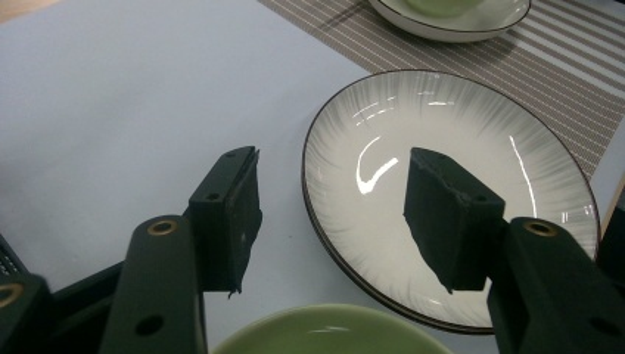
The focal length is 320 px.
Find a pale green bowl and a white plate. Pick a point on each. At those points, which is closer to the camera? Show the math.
Pale green bowl: at (317, 328), depth ≈ 12.3 cm
White plate: at (496, 15), depth ≈ 33.5 cm
Depths: 12.3 < 33.5
Answer: pale green bowl
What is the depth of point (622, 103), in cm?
29.9
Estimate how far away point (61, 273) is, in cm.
19.0
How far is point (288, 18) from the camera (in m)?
0.33
